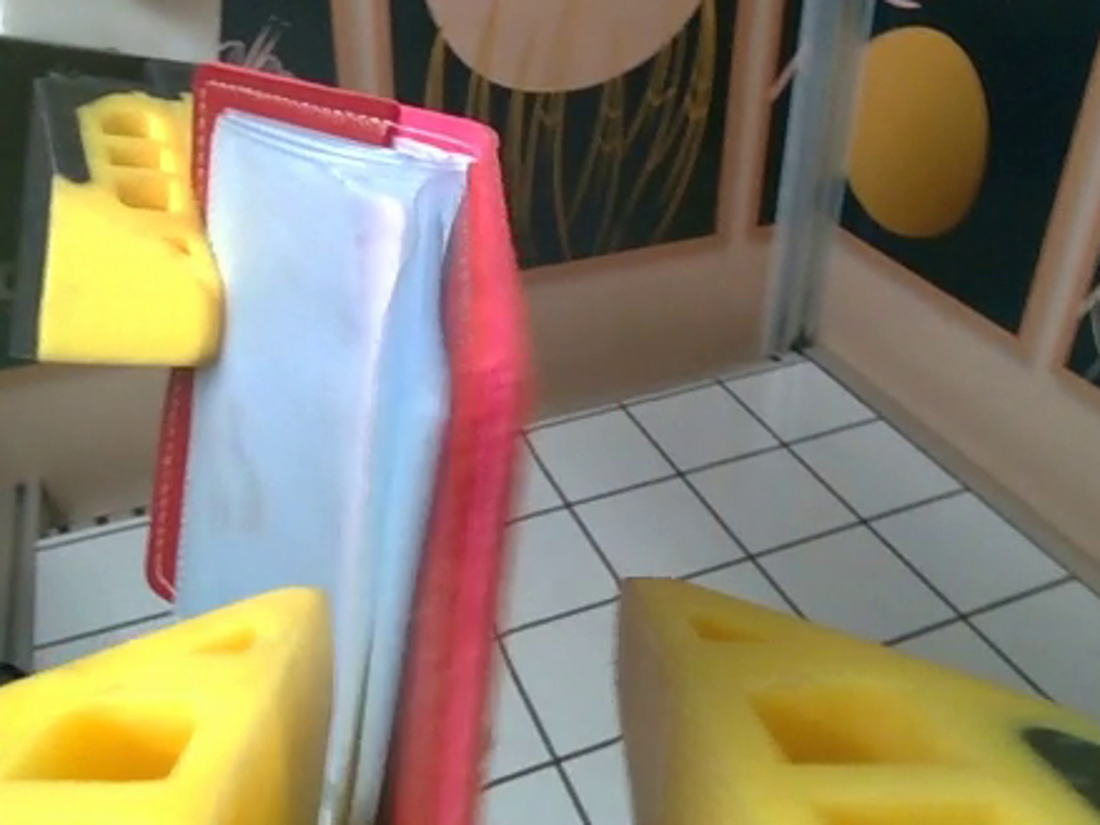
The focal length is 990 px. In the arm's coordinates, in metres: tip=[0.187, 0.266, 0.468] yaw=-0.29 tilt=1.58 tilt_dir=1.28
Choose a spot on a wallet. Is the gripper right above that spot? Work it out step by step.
Wallet: at (437, 552)
Where the gripper would land: (472, 634)
Error right in the picture ≈ -0.003 m
Error up in the picture ≈ -0.009 m, after correcting for the viewing angle (in raw pixels, the point is above the landing spot)
Picture right, in the arm's axes = (cos(yaw), sin(yaw)) = (cos(-0.29), sin(-0.29)) = (0.958, -0.286)
Picture up, in the arm's axes = (-sin(yaw), cos(yaw)) = (0.286, 0.958)
Move = error right × picture right + error up × picture up = -0.003 × (0.958, -0.286) + (-0.009) × (0.286, 0.958) = (-0.005, -0.008) m
Target = tip + move = (0.187, 0.266) + (-0.005, -0.008) = (0.182, 0.258) m
Length of the move = √((-0.005)² + (-0.008)²) = 0.009 m
Lined up (within 0.02 m)? 0.009 < 0.02, so yes
